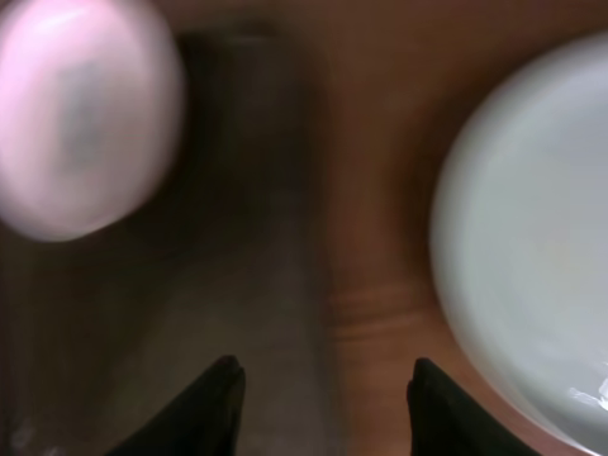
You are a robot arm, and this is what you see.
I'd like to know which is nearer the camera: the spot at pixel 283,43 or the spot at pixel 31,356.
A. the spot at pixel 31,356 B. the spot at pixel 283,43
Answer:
B.
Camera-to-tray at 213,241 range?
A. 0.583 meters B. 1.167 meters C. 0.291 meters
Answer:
C.
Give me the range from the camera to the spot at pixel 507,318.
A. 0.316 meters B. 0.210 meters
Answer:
B.
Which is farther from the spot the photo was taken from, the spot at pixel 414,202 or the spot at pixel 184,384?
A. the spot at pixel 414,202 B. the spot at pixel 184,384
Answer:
B.
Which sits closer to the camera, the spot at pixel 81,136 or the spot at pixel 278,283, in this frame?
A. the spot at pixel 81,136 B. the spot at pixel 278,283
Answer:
B.
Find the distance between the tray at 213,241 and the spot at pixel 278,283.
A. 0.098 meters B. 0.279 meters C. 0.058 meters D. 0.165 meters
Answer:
C.
